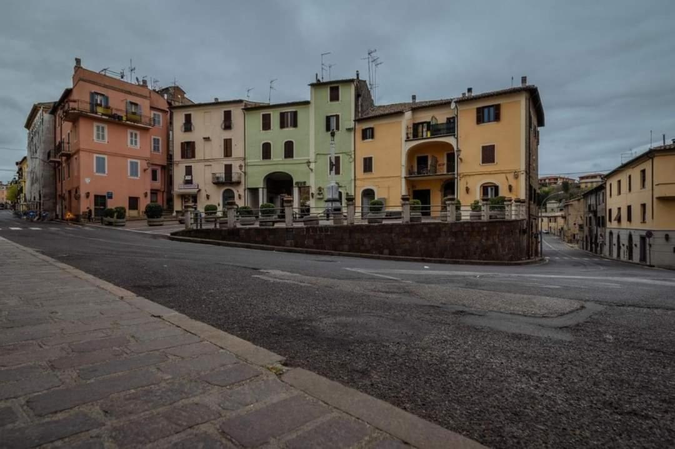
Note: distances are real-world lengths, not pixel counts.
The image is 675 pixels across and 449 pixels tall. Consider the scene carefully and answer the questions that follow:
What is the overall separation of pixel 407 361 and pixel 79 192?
128 feet

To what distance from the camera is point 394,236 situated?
1972cm

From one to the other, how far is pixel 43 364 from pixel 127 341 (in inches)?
23.0

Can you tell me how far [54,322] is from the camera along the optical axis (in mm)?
3691

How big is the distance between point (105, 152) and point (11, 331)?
37.3 m

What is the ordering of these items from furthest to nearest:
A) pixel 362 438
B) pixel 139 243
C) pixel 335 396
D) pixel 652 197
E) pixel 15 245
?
pixel 652 197 → pixel 139 243 → pixel 15 245 → pixel 335 396 → pixel 362 438

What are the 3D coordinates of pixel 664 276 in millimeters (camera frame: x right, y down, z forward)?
(12374, 1954, 14742)

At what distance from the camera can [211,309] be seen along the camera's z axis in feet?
15.3

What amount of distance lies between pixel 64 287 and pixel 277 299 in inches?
119

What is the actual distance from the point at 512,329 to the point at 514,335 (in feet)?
0.75

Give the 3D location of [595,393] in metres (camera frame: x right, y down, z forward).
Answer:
(1.64, 1.08, 2.48)

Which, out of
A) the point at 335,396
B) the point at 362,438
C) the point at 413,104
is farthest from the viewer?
the point at 413,104

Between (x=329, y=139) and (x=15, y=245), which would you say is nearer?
(x=15, y=245)

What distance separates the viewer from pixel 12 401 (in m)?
2.13

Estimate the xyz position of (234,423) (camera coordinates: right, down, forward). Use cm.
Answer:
(-52, 100, 195)

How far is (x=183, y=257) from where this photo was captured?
11172mm

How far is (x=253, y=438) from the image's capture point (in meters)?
1.83

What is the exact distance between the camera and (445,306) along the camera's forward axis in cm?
520

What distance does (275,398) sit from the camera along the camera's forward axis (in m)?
2.21

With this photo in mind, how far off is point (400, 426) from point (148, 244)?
16480 millimetres

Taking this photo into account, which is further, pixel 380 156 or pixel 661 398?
pixel 380 156

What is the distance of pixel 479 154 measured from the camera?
31.0 meters

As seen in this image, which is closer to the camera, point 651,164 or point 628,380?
point 628,380
